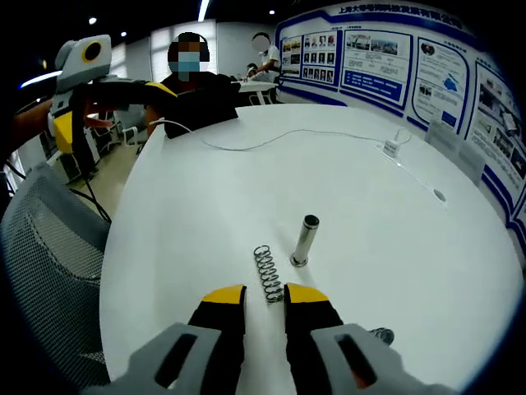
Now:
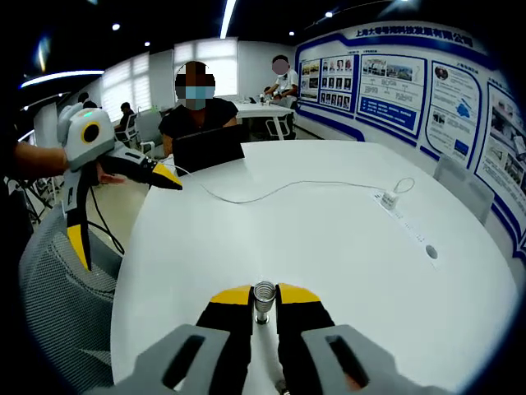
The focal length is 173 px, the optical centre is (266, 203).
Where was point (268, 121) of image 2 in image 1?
[251, 96]
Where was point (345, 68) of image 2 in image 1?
[328, 43]
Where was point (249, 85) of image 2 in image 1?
[229, 66]
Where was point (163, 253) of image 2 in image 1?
[158, 206]
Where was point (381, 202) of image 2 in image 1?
[384, 151]
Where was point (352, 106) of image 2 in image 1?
[335, 79]
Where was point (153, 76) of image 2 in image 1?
[130, 67]
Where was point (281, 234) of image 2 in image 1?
[295, 172]
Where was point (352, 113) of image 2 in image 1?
[335, 86]
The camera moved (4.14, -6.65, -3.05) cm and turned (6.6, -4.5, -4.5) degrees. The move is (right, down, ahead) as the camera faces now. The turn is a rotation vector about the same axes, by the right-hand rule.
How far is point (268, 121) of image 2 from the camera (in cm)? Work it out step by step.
Match in image 1: (251, 96)
Lens distortion: too large to triangulate
Estimated depth ≈ 207.0 cm
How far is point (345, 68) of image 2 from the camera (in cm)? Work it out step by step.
Match in image 1: (328, 43)
Lens distortion: too large to triangulate
Estimated depth ≈ 204.5 cm
